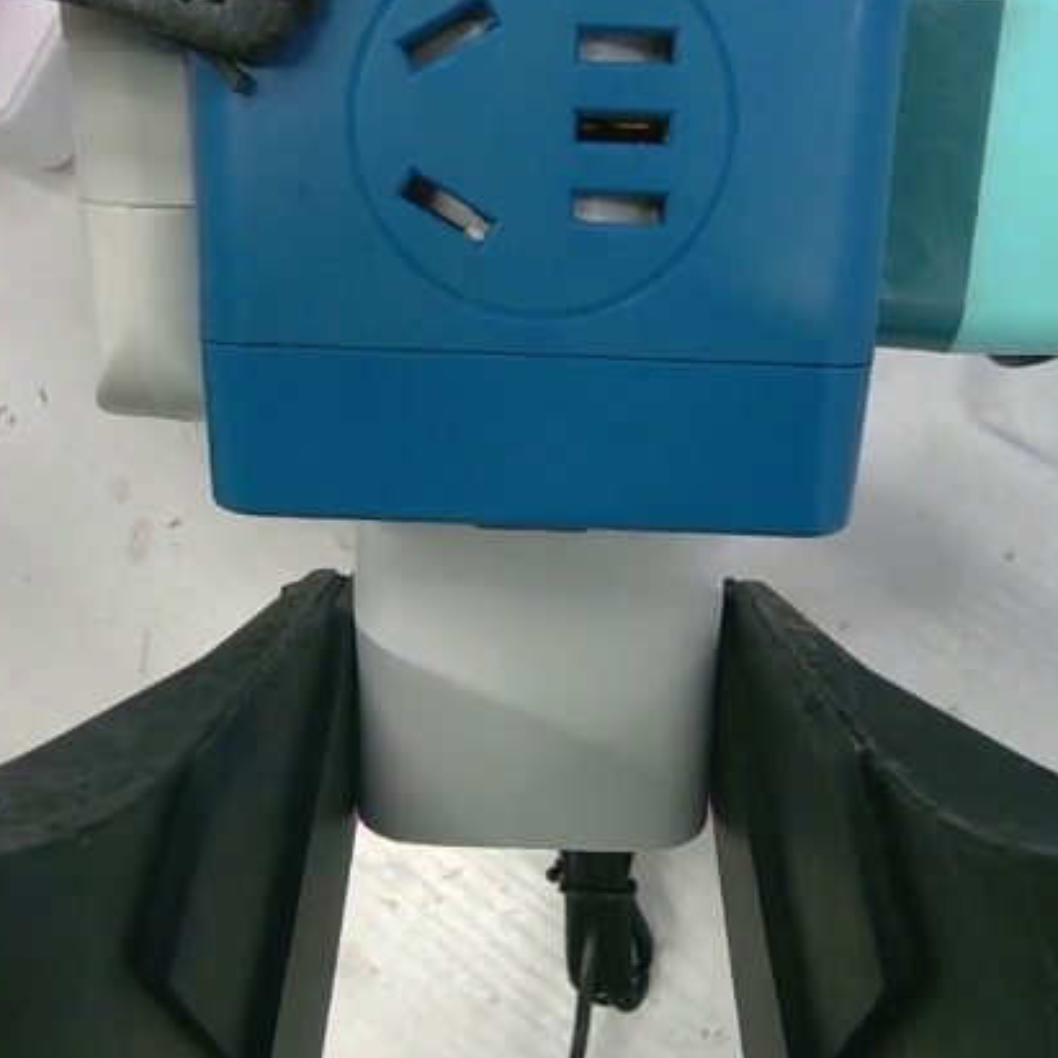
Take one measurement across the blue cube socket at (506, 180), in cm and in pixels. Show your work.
Real size ≈ 5.5 cm
Edges: (199, 171), (886, 192)
Size in pixels = √((886 - 199)² + (192 - 171)²) = 687 px
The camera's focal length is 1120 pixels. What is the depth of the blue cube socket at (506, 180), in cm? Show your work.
Depth = focal length · real size / size in pixels = 1120 · 5.5 / 687 = 9.0 cm
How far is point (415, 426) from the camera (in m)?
0.094
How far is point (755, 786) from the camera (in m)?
0.109
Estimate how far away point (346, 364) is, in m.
0.093
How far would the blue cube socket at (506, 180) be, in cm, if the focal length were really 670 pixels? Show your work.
Depth = focal length · real size / size in pixels = 670 · 5.5 / 687 = 5.4 cm
